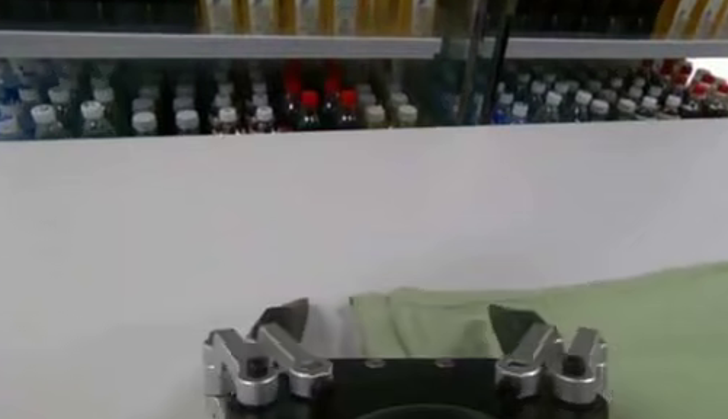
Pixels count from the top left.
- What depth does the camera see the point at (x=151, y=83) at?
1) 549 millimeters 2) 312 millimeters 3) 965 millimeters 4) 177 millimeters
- 3) 965 millimeters
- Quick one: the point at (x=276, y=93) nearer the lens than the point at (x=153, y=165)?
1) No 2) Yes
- 1) No
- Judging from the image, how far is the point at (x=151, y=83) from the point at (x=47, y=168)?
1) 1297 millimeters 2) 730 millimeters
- 2) 730 millimeters
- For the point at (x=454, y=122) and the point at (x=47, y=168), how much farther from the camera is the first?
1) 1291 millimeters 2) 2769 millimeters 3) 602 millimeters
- 3) 602 millimeters
